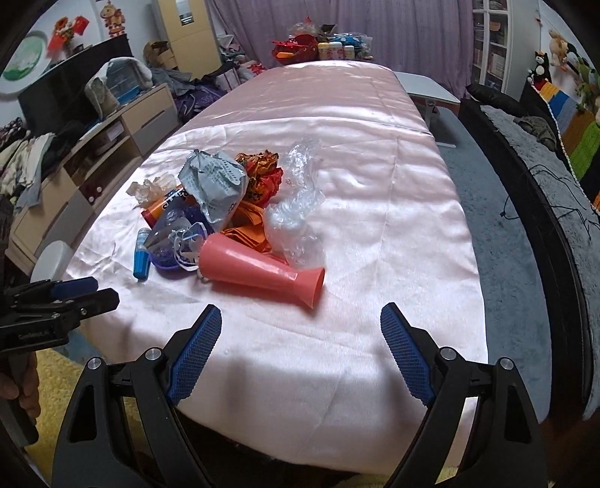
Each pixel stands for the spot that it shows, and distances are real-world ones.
the point at (255, 218)–the point at (389, 203) distance: 0.13 metres
the point at (363, 205) depth estimate: 0.21 metres
foreground pick, the point at (270, 273) vs the point at (389, 203): the point at (270, 273)
the point at (255, 352) depth estimate: 0.14 metres
the point at (146, 145) distance from lens: 1.24 metres
